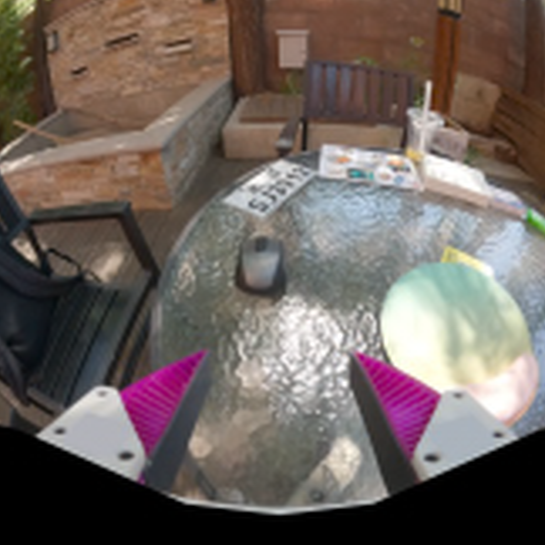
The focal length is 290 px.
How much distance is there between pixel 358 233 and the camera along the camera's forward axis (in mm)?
417

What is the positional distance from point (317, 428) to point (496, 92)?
4.10 metres

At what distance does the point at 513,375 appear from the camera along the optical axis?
22.3 cm

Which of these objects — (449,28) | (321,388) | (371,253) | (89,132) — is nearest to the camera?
(321,388)

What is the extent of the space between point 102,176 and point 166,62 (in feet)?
6.38

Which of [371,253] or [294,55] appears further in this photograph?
[294,55]

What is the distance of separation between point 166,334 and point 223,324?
6.6 centimetres

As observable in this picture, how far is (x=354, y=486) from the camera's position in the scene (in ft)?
0.64

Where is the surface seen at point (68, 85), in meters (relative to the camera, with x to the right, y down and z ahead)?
(-2.778, -2.403, 2.563)

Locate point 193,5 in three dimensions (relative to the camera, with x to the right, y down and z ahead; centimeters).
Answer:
(-85.2, -270.7, 195.7)

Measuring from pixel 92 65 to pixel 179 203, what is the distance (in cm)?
274.3

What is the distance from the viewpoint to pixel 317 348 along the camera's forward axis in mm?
296

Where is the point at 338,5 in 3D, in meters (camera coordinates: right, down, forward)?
(0.688, -2.823, 2.068)

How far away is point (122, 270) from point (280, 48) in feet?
8.82

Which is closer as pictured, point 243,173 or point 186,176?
point 186,176

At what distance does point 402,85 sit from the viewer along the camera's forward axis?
0.96 metres

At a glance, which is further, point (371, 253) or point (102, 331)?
point (102, 331)

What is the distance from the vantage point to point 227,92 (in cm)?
247.4

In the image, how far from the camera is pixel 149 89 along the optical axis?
2704 mm

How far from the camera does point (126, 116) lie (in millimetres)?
2943

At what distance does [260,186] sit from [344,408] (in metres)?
0.39

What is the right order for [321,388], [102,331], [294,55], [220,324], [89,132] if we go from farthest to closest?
1. [89,132]
2. [294,55]
3. [102,331]
4. [220,324]
5. [321,388]

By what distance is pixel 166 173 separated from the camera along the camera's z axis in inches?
60.27
